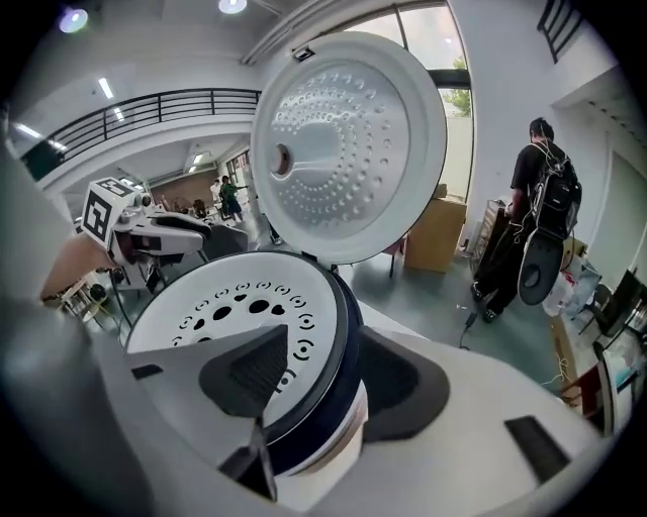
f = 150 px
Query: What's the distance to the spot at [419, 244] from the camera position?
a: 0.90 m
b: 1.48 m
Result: b
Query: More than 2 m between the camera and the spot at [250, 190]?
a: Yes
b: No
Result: a
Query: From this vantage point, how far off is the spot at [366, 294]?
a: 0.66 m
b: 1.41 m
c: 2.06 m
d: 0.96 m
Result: b
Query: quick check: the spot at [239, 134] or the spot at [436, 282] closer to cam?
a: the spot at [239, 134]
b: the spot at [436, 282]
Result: b
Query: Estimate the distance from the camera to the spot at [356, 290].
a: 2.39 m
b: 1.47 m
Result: b
